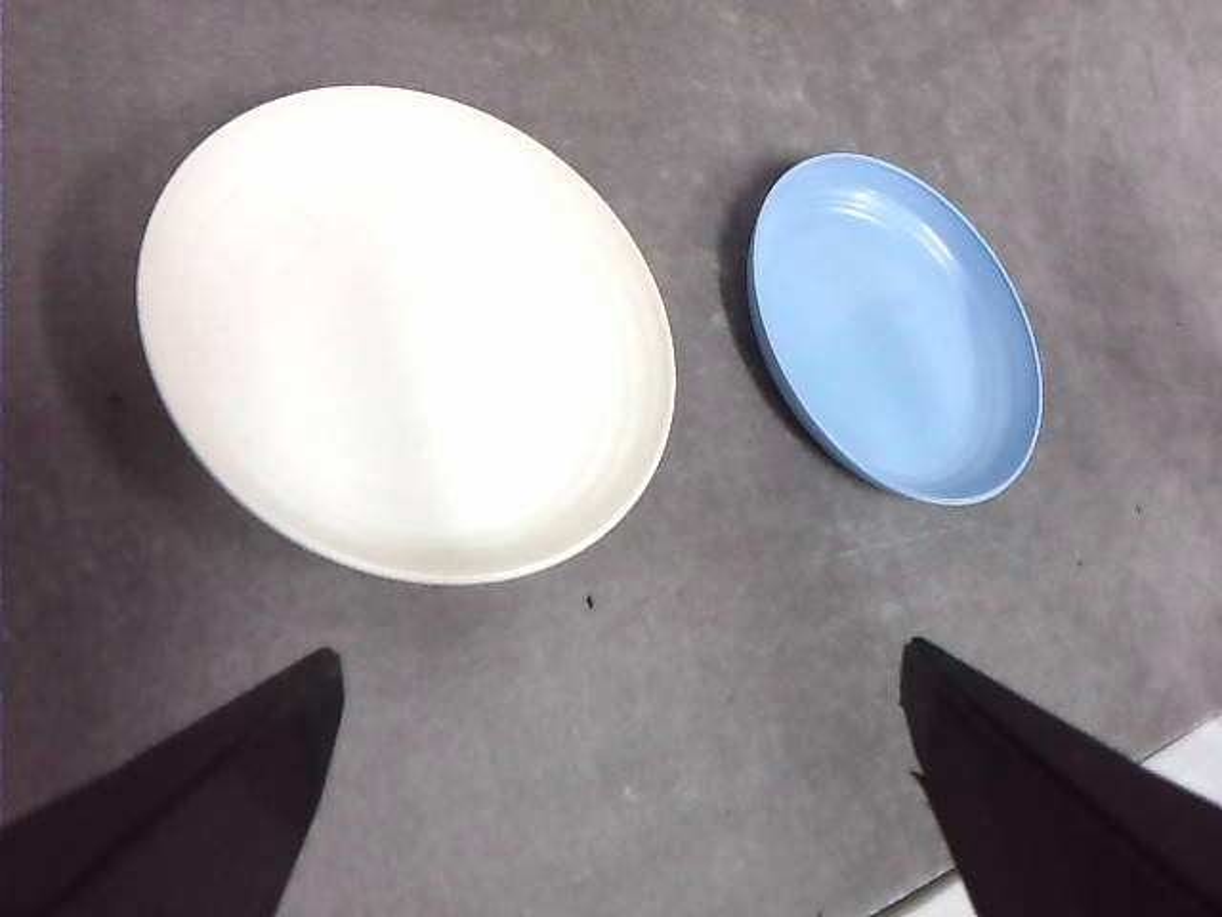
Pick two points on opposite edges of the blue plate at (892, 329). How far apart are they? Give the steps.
True span ≈ 20.1 cm
Endpoints: (798, 164), (988, 498)
Apparent span = √((988 - 798)² + (498 - 164)²) = 384 px
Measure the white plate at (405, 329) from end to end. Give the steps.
True span ≈ 19.8 cm
Endpoints: (172, 179), (639, 491)
Apparent span = √((639 - 172)² + (491 - 179)²) = 562 px
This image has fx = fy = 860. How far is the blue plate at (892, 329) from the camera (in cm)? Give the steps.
Distance = focal length × true span / apparent span = 860 × 20.1 / 384 = 45.0 cm
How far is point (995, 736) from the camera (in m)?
0.10
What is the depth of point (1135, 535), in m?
0.54
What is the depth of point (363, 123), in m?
0.34
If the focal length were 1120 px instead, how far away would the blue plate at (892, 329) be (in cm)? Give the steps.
Distance = focal length × true span / apparent span = 1120 × 20.1 / 384 = 58.6 cm
